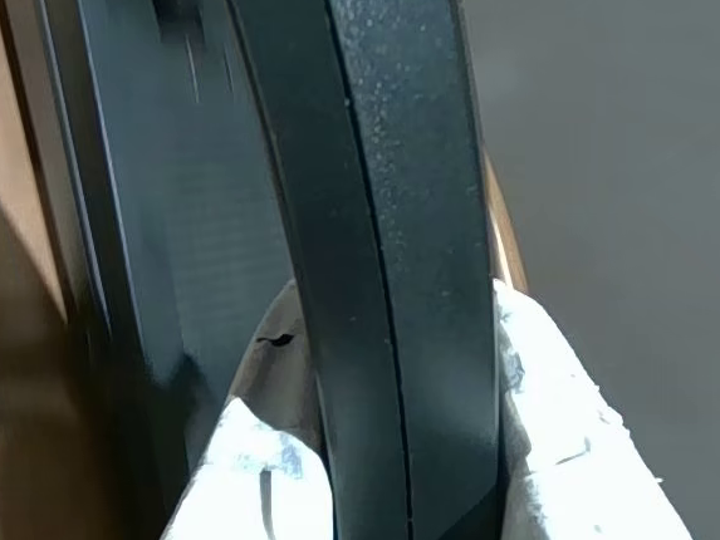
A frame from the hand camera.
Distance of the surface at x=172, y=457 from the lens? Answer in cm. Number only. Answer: 22.6
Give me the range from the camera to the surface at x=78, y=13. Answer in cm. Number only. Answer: 22.6
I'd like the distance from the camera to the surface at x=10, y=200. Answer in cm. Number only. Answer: 24.4
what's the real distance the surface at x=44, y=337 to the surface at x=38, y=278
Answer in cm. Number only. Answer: 1.8
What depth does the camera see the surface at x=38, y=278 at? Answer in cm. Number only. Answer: 24.5
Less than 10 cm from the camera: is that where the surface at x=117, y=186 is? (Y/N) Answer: N.
